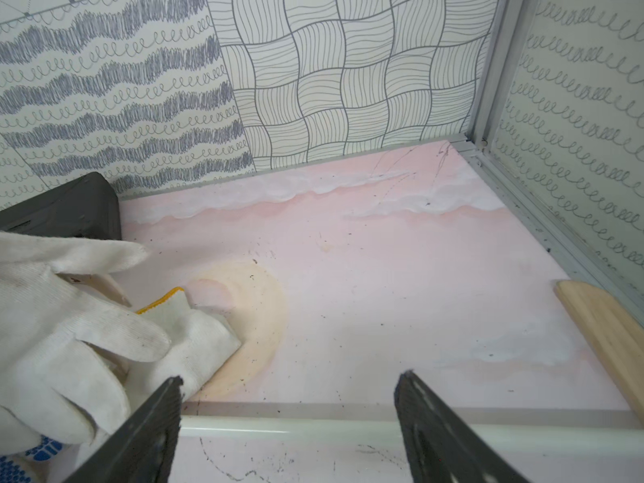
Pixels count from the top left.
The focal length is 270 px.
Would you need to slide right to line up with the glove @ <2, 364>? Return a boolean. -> False
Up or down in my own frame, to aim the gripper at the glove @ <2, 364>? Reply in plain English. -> You'd move down.
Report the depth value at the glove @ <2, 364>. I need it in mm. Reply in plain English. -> Estimated at 175 millimetres.
